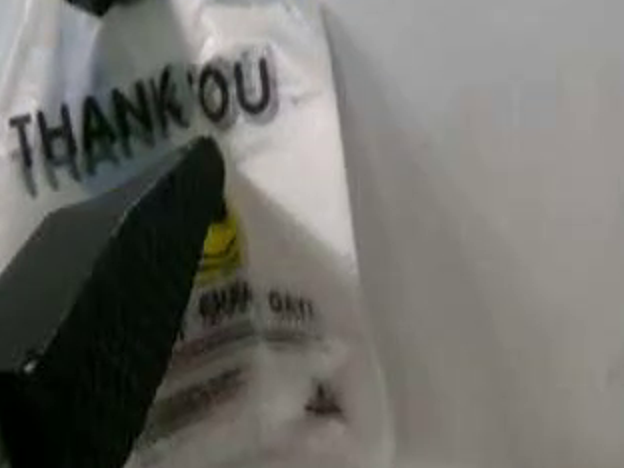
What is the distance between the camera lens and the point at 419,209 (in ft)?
1.773

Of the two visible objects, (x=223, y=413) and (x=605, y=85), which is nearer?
(x=605, y=85)

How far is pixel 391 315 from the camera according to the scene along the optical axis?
573mm

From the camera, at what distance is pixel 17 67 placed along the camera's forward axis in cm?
50.7

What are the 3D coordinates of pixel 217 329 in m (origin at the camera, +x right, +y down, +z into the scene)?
(-0.077, 0.059, 0.579)

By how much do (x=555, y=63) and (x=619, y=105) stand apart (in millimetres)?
62

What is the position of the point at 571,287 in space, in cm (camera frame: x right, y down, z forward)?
(22.8, 3.6, 55.0)

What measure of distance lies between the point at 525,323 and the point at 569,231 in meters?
0.075

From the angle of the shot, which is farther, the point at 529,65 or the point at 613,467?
the point at 613,467

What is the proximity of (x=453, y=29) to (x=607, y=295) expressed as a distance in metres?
0.229

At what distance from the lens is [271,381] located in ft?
1.930

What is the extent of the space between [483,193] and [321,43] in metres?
0.166

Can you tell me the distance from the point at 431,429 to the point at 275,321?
17.1 cm

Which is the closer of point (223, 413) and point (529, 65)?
point (529, 65)

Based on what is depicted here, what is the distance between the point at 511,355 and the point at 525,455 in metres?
0.085

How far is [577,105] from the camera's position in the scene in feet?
1.638

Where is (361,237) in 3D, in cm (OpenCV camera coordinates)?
(4.3, 0.2, 55.3)

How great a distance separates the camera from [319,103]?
47.6 cm

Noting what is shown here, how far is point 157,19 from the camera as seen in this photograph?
0.505 m

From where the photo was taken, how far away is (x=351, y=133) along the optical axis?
52.6cm

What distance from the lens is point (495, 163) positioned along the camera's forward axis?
0.521 meters
